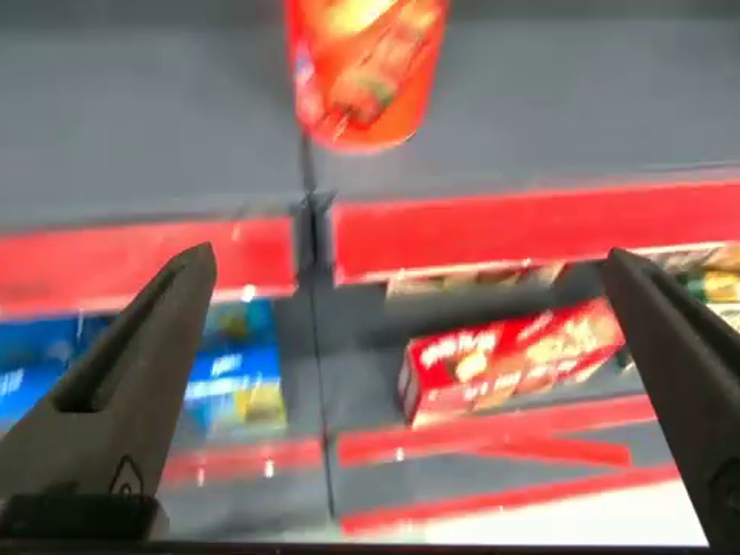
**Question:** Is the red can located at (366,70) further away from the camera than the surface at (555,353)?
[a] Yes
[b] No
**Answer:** [b] No

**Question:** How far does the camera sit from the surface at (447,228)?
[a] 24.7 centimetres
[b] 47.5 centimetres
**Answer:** [a] 24.7 centimetres

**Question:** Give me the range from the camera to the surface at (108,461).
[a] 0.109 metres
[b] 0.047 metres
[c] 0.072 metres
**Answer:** [c] 0.072 metres

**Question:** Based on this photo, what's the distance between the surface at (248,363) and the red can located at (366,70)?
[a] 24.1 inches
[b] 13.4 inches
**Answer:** [b] 13.4 inches

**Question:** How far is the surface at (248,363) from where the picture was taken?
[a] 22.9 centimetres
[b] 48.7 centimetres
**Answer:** [b] 48.7 centimetres

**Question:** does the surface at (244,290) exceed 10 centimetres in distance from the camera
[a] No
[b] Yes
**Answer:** [b] Yes

